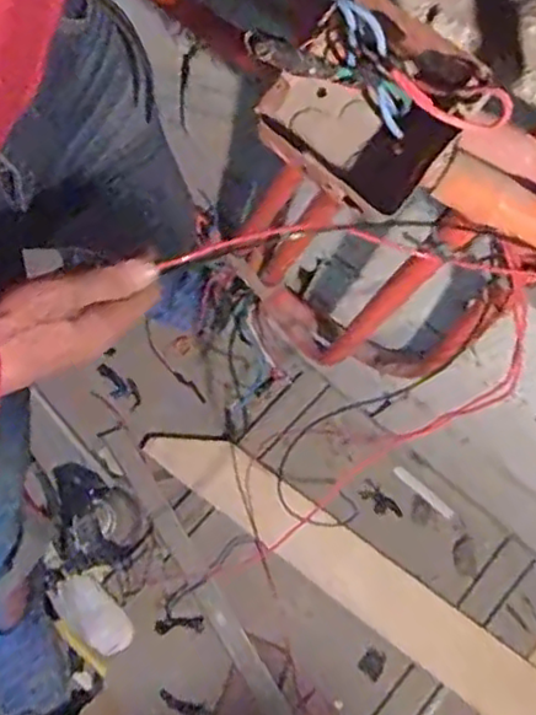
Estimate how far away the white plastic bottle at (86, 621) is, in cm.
114.8
